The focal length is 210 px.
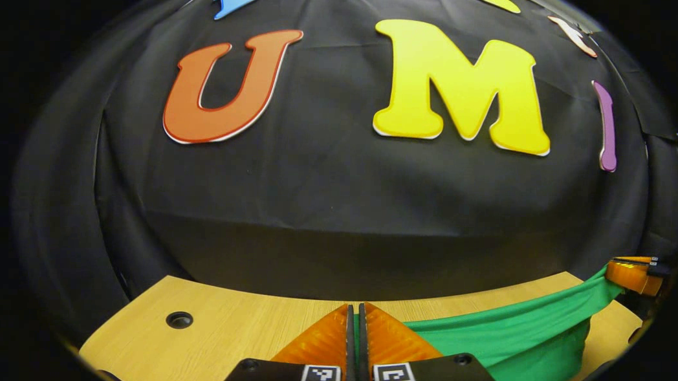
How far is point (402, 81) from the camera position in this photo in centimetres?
25.4

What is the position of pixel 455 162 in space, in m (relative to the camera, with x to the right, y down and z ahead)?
(0.161, -0.048, 0.254)

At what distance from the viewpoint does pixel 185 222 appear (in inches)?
11.23

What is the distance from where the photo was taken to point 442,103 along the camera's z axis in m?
0.258

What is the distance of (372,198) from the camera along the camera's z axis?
10.56 inches

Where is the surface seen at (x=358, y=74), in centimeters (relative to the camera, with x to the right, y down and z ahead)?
(2.4, -19.2, 25.7)

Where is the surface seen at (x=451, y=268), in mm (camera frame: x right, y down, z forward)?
(186, 146, 287)

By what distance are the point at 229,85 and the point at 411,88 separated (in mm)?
282

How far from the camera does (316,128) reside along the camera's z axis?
0.266m

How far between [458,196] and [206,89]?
45.0cm

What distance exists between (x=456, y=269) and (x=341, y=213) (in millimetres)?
228

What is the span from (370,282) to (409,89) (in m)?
0.339

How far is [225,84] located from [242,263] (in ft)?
1.104

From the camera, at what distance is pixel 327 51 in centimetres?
25.3

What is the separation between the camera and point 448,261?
0.285 m

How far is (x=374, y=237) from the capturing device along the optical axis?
0.911 feet

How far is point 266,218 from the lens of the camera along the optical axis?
0.282 meters

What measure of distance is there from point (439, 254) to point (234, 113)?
1.316 ft
